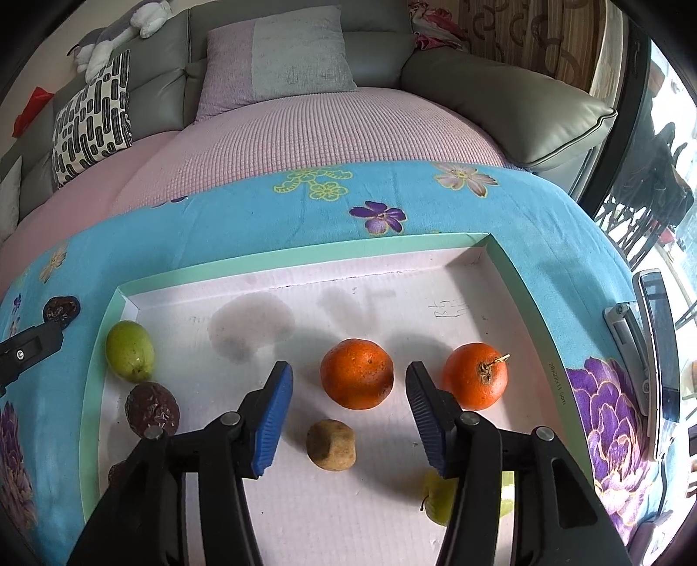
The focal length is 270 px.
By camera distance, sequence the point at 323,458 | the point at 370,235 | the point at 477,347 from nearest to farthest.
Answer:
the point at 323,458 < the point at 477,347 < the point at 370,235

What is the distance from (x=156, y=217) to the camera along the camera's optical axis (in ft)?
0.806

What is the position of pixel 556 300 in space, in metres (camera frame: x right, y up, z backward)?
(0.168, -0.001, -0.166)

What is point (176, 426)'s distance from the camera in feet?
0.376

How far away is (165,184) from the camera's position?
1.004 feet

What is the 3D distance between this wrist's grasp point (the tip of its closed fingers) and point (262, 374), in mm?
53

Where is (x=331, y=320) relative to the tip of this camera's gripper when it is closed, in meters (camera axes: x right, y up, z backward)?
(-0.011, 0.023, -0.036)

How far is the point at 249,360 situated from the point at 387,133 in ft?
1.172

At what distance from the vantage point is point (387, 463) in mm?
116

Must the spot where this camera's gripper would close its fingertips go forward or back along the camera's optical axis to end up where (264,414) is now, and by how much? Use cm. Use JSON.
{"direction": "back", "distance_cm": 5.1}

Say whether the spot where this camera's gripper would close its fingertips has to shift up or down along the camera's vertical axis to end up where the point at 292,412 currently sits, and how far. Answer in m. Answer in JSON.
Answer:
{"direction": "down", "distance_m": 0.024}

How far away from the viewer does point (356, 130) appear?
338mm

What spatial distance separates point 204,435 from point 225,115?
644 mm

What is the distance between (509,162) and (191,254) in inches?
18.74

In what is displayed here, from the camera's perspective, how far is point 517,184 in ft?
0.873

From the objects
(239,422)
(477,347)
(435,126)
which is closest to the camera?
(239,422)

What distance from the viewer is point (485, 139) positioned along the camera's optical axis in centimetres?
35.8

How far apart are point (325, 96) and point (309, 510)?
65.7 cm

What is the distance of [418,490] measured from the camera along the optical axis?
106 millimetres

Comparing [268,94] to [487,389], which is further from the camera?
[268,94]

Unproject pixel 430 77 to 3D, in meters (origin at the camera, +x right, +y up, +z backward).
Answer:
(0.219, 0.583, -0.494)

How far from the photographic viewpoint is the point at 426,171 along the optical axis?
0.882 ft

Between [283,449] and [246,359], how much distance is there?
0.191 ft

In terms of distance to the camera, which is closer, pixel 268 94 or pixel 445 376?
pixel 445 376

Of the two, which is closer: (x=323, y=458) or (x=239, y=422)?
(x=239, y=422)

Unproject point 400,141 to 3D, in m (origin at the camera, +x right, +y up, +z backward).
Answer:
(0.076, 0.226, -0.329)

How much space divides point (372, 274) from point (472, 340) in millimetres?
81
